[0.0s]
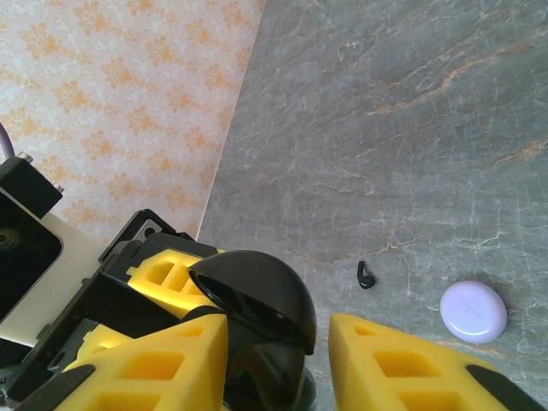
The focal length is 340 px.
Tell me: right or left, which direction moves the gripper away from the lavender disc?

left

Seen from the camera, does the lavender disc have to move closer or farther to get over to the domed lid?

closer

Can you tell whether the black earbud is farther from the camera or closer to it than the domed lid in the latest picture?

farther

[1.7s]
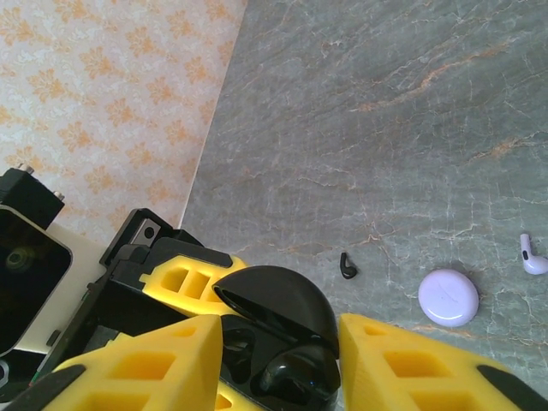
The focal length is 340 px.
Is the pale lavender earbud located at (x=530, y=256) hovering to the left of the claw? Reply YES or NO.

NO

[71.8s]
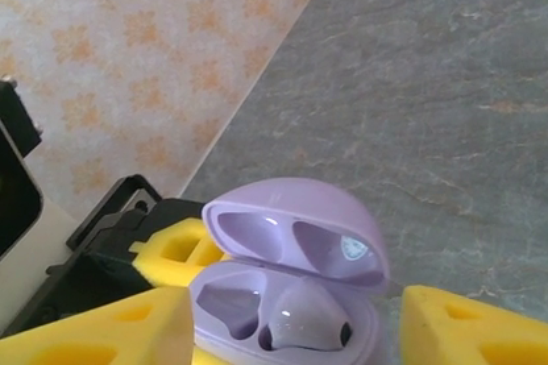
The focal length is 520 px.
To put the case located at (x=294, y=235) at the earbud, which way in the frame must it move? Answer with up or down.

down

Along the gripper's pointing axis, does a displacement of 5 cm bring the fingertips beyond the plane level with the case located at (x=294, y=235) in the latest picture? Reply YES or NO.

YES

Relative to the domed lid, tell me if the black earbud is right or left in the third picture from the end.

right

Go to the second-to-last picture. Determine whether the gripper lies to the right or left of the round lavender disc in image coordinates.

left

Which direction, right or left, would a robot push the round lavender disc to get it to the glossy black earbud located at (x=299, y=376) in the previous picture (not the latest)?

left

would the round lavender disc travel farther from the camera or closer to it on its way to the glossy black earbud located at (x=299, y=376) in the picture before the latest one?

closer

